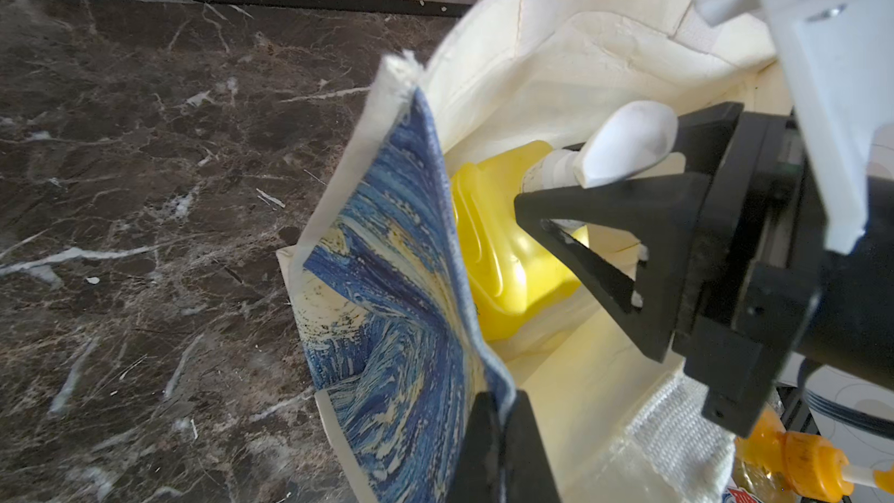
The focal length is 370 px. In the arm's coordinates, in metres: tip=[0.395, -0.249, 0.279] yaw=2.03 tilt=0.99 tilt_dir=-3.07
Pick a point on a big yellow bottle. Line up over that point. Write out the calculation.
Big yellow bottle: at (520, 280)
Spot straight below the gripper: (342, 389)
Offset right in the image: about 0.044 m
Offset up in the image: about 0.048 m
Image right, in the arm's axes = (cos(yaw), sin(yaw)) = (cos(2.03), sin(2.03)) = (-0.443, 0.896)
Image up, in the arm's axes = (-sin(yaw), cos(yaw)) = (-0.896, -0.443)
Move = offset right * image right + offset up * image up = 0.044 * (-0.443, 0.896) + 0.048 * (-0.896, -0.443) = (-0.062, 0.018) m
Goal = tip + move = (0.395, -0.249) + (-0.062, 0.018) = (0.333, -0.231) m
Length of the move = sqrt((-0.062)^2 + 0.018^2) = 0.065 m
Already lined up (within 0.02 m)? 0.065 >= 0.02, so no
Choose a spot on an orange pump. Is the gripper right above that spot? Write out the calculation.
Orange pump: at (817, 470)
Spot straight below the gripper: (342, 389)
Offset right in the image: about 0.265 m
Offset up in the image: about -0.046 m
Image right, in the arm's axes = (cos(yaw), sin(yaw)) = (cos(2.03), sin(2.03)) = (-0.443, 0.896)
Image up, in the arm's axes = (-sin(yaw), cos(yaw)) = (-0.896, -0.443)
Move = offset right * image right + offset up * image up = 0.265 * (-0.443, 0.896) + (-0.046) * (-0.896, -0.443) = (-0.076, 0.258) m
Goal = tip + move = (0.395, -0.249) + (-0.076, 0.258) = (0.319, 0.009) m
Length of the move = sqrt((-0.076)^2 + 0.258^2) = 0.269 m
Lined up (within 0.02 m)? 0.269 >= 0.02, so no
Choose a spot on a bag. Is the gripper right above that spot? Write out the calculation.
Bag: at (581, 37)
Spot straight below the gripper: (342, 389)
Offset right in the image: about 0.068 m
Offset up in the image: about 0.176 m
Image right, in the arm's axes = (cos(yaw), sin(yaw)) = (cos(2.03), sin(2.03)) = (-0.443, 0.896)
Image up, in the arm's axes = (-sin(yaw), cos(yaw)) = (-0.896, -0.443)
Move = offset right * image right + offset up * image up = 0.068 * (-0.443, 0.896) + 0.176 * (-0.896, -0.443) = (-0.188, -0.017) m
Goal = tip + move = (0.395, -0.249) + (-0.188, -0.017) = (0.207, -0.266) m
Length of the move = sqrt((-0.188)^2 + (-0.017)^2) = 0.189 m
Lined up (within 0.02 m)? 0.189 >= 0.02, so no
